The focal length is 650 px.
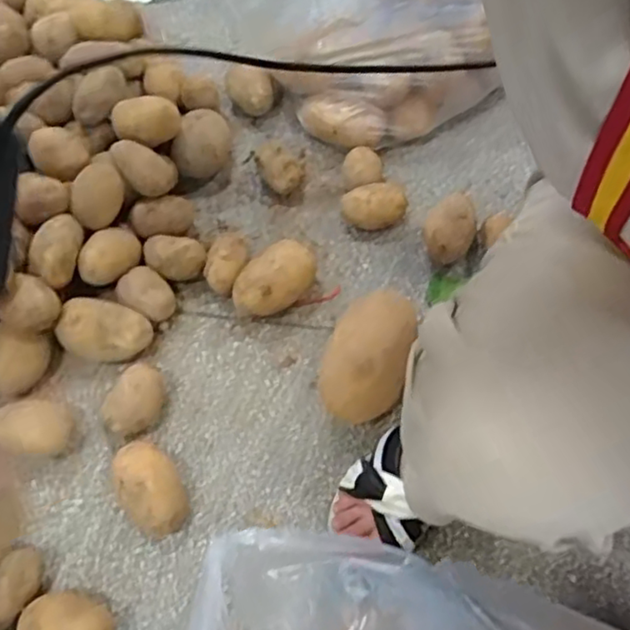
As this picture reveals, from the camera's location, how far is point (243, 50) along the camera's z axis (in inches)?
42.97

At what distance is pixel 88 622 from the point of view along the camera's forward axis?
2.025ft

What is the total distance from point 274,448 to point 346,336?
0.156 metres

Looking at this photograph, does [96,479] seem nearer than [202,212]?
Yes

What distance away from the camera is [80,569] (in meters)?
0.692

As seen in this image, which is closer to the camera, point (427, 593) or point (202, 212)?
point (427, 593)

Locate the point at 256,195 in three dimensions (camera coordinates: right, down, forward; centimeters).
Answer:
(-8.3, -16.9, 91.7)

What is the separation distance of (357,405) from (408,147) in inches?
16.64

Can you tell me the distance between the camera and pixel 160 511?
0.675m

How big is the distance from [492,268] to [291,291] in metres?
0.438

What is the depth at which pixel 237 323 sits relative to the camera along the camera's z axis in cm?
81.7

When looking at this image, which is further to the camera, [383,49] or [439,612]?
[383,49]

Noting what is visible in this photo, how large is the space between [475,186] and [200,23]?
0.520 metres

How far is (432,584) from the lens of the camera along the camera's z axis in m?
0.393

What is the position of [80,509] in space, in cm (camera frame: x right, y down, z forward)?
(-26.1, 21.6, 71.9)

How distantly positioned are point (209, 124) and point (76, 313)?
33.1 cm

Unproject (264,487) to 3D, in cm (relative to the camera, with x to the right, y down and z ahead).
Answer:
(-5.6, 19.3, 72.4)

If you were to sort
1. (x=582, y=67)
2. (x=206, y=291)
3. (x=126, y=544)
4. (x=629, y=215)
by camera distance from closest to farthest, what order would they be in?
(x=582, y=67) < (x=629, y=215) < (x=126, y=544) < (x=206, y=291)

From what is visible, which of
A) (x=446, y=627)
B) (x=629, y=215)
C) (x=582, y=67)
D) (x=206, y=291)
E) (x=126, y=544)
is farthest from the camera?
(x=206, y=291)

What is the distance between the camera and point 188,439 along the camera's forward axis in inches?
29.59

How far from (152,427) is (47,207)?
0.980 feet

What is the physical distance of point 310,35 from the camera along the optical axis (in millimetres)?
864

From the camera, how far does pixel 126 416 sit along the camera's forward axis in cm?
71.5
